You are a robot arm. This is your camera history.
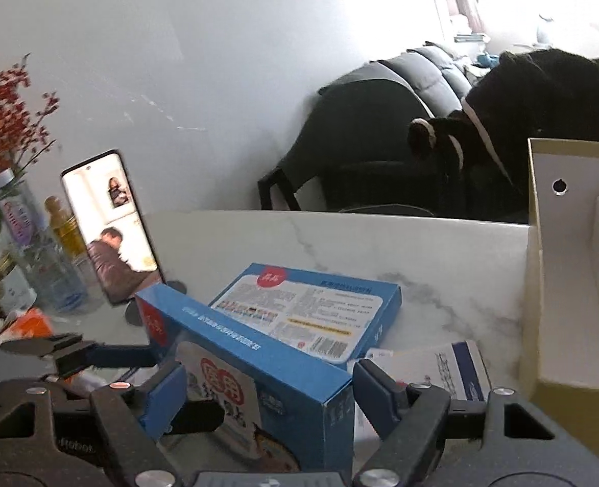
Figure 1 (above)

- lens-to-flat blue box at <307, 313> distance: 33 centimetres
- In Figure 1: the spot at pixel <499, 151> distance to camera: 77 centimetres
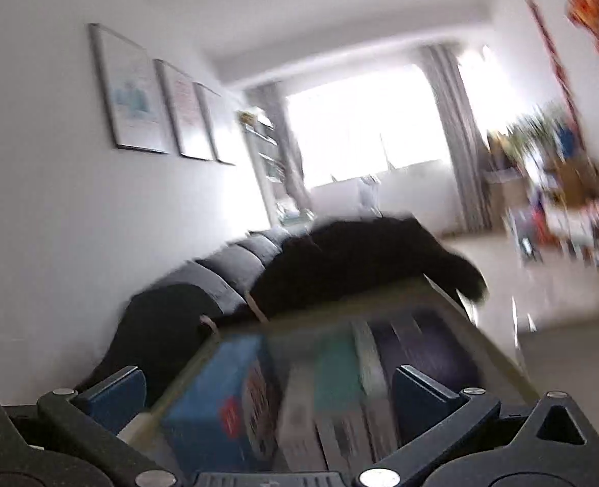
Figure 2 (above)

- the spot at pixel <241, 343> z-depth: 39 centimetres
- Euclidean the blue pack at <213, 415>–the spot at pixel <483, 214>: 461 centimetres
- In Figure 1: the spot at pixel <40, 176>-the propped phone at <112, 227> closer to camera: The propped phone at <112, 227>
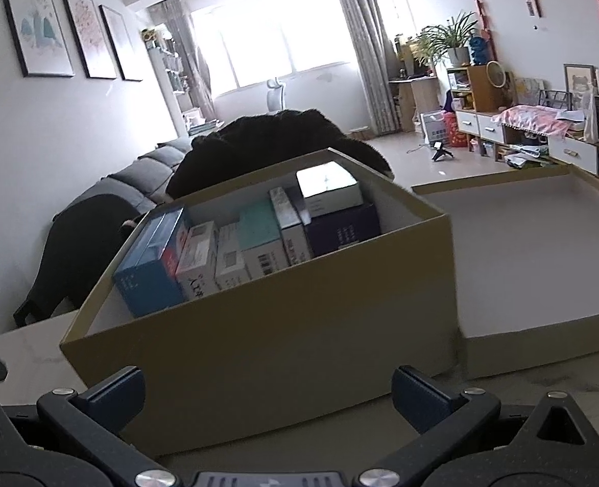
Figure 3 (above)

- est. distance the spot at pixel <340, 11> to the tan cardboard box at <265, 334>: 484 centimetres
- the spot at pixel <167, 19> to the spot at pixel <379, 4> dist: 257 centimetres
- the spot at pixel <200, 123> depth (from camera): 411 centimetres
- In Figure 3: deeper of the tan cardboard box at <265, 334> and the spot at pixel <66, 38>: The spot at pixel <66, 38>
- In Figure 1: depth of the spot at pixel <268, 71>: 110 centimetres
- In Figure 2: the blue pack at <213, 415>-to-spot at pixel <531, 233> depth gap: 285 centimetres
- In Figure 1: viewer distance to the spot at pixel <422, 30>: 255 centimetres
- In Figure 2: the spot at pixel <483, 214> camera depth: 423 centimetres
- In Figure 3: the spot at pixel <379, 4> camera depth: 402 centimetres
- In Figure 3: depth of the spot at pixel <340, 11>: 404 centimetres
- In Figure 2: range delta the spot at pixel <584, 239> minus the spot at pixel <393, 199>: -224 centimetres
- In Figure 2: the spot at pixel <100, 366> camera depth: 105 centimetres
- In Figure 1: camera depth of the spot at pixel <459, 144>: 79 centimetres
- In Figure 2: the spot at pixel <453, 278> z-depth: 92 centimetres
